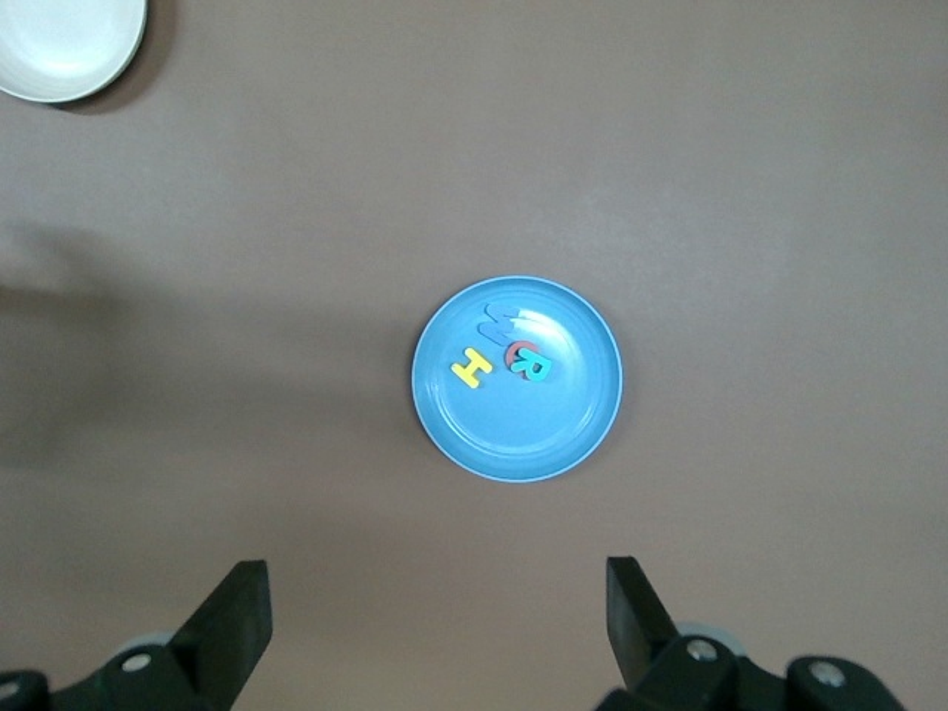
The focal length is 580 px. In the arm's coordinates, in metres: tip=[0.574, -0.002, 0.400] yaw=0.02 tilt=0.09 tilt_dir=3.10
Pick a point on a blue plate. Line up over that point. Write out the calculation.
Blue plate: at (519, 363)
Going straight down, the gripper lands at: (499, 373)
Offset right in the picture ≈ 0.019 m
Offset up in the picture ≈ 0.011 m
Picture right, in the arm's axes = (cos(yaw), sin(yaw)) = (cos(0.02), sin(0.02)) = (1.000, 0.020)
Picture up, in the arm's axes = (-sin(yaw), cos(yaw)) = (-0.020, 1.000)
Move = offset right × picture right + offset up × picture up = 0.019 × (1.000, 0.020) + 0.011 × (-0.020, 1.000) = (0.019, 0.011) m
Target = tip + move = (0.574, -0.002) + (0.019, 0.011) = (0.593, 0.009) m
Length of the move = √(0.019² + 0.011²) = 0.022 m
Lined up before moving (within 0.02 m)? 0.022 ≥ 0.02, so no
